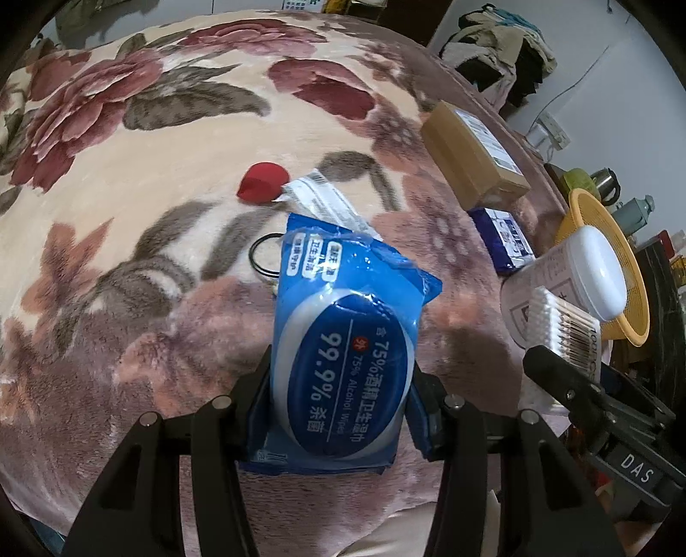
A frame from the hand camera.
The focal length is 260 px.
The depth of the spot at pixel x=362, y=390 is 0.084m.
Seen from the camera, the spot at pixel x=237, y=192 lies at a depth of 0.217m.
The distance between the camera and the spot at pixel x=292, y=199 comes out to 0.224m.
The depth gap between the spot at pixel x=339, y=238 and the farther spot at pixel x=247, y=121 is 0.179m.
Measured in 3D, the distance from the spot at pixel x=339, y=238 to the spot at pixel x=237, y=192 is 0.170m.
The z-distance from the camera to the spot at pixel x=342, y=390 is 0.083m.
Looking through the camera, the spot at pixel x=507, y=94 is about 0.948m away.
